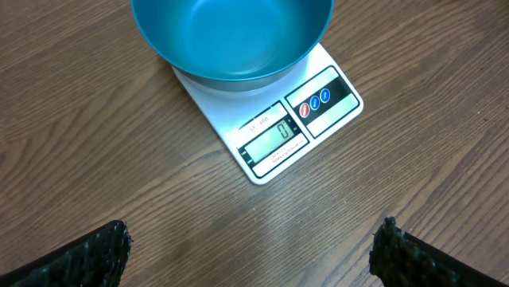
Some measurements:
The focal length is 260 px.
How far away from the fingertips is the scale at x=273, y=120, in m? Tell me briefly. Answer: Close to 0.188 metres.
